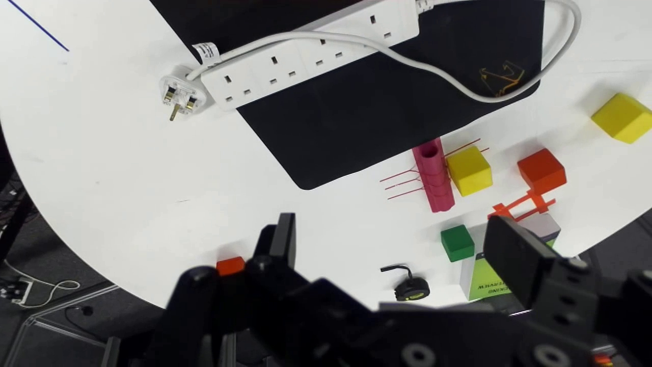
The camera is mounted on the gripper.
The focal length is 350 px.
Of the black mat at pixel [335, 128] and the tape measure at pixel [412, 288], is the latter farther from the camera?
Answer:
yes
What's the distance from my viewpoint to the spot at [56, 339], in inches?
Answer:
approximately 85.8 in
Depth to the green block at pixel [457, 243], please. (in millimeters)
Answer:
approximately 699 mm
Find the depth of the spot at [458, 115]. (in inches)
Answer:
approximately 19.3 in
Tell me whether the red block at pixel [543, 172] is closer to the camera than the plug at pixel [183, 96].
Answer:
no
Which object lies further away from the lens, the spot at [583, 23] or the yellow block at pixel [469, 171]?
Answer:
the yellow block at pixel [469, 171]
